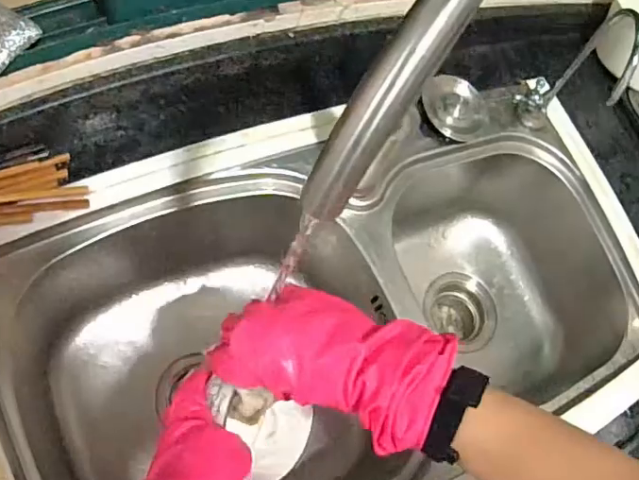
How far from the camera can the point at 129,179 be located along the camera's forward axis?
1.707 feet

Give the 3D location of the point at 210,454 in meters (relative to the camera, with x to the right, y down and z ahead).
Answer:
(-0.075, 0.146, 0.373)

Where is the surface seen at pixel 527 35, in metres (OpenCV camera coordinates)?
(0.286, -0.286, 0.729)

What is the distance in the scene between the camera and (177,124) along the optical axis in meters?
0.56

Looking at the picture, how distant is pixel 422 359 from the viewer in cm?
36.7

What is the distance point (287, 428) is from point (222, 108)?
32.1 cm

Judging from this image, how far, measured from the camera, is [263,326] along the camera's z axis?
1.305 ft

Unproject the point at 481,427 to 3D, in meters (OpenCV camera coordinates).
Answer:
(0.102, 0.114, 0.336)

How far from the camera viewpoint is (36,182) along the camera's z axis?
495 millimetres

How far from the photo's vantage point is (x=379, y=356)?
14.72 inches

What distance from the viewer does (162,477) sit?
34.9 cm

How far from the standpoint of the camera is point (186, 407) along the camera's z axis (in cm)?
42.4

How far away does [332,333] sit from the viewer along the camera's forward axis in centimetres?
38.8
